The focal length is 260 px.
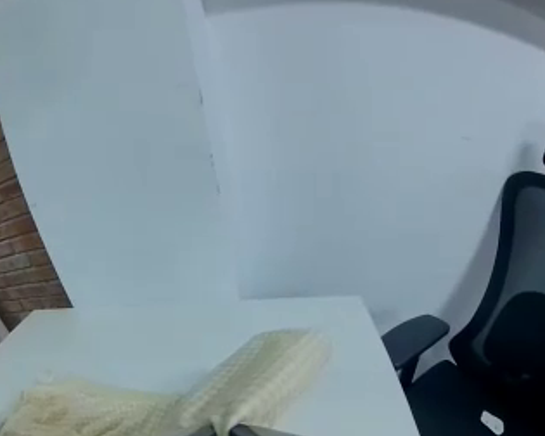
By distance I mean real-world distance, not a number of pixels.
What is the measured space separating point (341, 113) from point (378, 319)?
1.871ft

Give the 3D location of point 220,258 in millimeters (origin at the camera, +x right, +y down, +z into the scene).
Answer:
(-94, 72, 467)

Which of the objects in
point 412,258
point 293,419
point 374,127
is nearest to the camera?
point 293,419

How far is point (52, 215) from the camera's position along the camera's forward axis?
43.1 cm

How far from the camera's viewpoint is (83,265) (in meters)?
0.46

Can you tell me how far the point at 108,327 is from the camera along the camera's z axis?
42.2 centimetres

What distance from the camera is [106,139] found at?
0.40 metres

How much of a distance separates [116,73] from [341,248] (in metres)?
0.60

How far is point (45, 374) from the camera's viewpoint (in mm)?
287

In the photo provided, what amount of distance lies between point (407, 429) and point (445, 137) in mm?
631

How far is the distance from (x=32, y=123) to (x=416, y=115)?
78.5 cm

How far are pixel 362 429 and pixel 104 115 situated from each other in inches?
22.88

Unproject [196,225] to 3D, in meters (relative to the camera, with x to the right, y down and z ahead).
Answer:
(-0.131, 0.010, 0.449)

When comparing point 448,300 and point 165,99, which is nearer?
point 165,99

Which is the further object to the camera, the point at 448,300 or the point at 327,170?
the point at 448,300

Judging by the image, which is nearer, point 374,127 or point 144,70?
point 144,70

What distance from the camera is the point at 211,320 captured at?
437 mm

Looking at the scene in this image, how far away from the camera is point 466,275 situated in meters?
0.71

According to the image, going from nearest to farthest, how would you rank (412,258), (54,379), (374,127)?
1. (54,379)
2. (374,127)
3. (412,258)

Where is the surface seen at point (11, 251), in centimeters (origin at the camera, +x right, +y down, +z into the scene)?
(-88.3, 5.0, 63.7)

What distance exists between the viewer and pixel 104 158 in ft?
1.34

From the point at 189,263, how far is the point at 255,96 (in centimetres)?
37.8

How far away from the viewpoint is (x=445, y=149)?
24.23 inches
